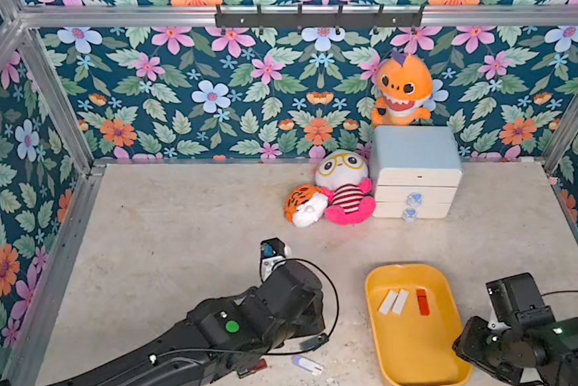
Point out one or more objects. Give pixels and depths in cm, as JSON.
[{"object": "white mini drawer cabinet", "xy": [417, 168], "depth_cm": 100.6}, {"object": "orange shark plush toy", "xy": [404, 88], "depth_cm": 98.3}, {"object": "small orange tiger plush", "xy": [304, 205], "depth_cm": 105.7}, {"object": "pink striped owl plush", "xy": [342, 176], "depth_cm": 111.1}, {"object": "black hook rail", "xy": [299, 20], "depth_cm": 93.8}]
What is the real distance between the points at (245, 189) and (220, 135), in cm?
15.3
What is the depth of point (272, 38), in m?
1.01
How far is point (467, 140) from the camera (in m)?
1.22
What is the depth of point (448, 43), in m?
1.02
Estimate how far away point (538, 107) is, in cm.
114.9
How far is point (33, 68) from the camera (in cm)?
103.1
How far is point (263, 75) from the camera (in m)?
1.08
